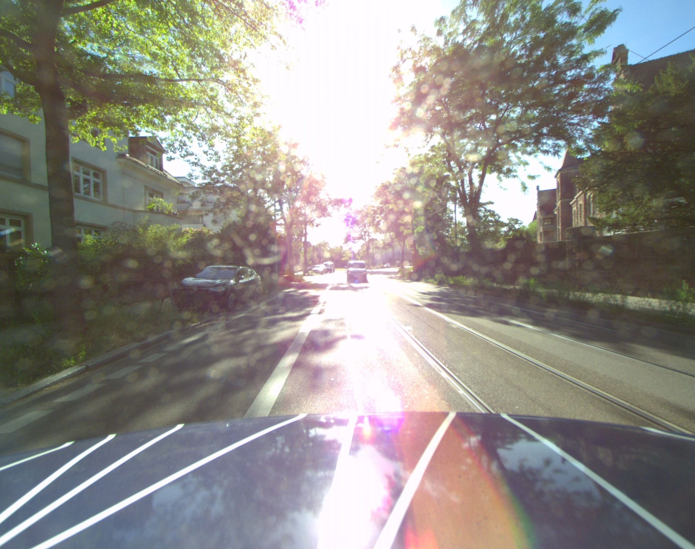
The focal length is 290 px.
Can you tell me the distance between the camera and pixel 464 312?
9.78 metres

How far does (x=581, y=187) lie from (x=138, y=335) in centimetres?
2032

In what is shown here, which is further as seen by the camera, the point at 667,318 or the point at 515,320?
the point at 515,320

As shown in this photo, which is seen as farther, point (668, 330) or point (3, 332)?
point (3, 332)

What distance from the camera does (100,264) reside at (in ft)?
33.4

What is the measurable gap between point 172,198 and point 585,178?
27614mm

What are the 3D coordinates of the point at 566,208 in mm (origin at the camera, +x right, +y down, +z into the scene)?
(41582, -12503, 53729)

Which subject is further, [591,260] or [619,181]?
[619,181]

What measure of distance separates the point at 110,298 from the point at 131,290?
5.84 feet

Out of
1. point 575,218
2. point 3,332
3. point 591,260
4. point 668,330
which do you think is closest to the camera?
point 668,330

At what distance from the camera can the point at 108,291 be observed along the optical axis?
1037 centimetres

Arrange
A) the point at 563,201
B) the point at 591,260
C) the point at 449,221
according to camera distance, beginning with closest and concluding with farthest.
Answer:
the point at 591,260, the point at 563,201, the point at 449,221

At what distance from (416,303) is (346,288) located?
25.5 ft

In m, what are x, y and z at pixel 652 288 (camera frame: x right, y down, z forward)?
(10.18, 0.45, 9.43)

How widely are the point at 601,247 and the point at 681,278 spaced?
2942 mm

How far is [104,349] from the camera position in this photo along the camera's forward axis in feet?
18.3

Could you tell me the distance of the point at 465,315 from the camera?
30.2 feet

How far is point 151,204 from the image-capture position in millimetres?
19599

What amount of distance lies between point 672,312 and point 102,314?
12.6 m

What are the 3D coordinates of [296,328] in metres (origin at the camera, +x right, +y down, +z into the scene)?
(-1.39, 1.44, 7.97)

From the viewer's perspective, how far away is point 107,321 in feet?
21.0

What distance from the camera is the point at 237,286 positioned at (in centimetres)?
1106

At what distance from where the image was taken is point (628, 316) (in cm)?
732
